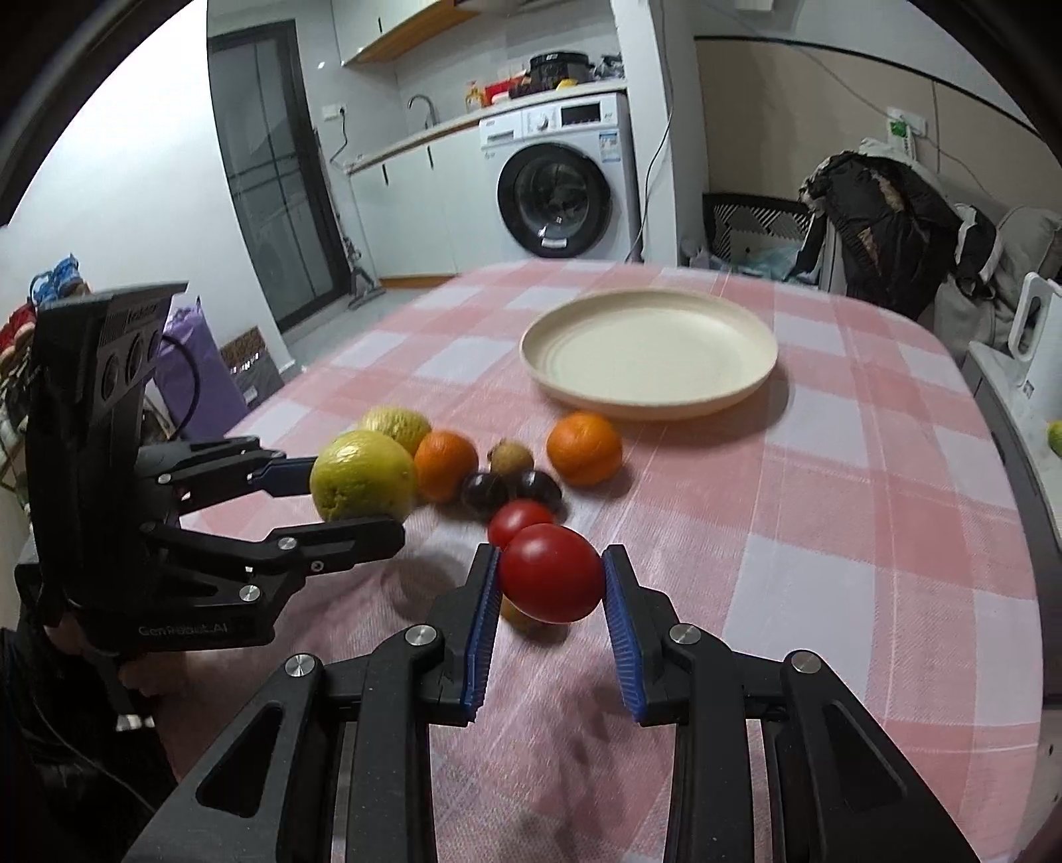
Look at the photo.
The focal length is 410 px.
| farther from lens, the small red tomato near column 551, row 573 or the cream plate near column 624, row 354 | The cream plate. |
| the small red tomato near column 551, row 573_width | 0.027 meters. |
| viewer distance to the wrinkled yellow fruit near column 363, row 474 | 0.143 meters. |
